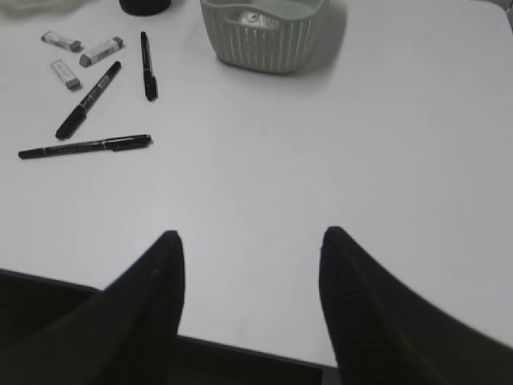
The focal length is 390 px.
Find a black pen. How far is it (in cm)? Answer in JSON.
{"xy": [68, 127], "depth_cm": 44.1}
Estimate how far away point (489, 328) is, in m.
0.321
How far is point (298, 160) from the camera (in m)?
0.423
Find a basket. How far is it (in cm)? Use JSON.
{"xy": [259, 35], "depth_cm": 45.9}
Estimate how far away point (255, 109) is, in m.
0.470
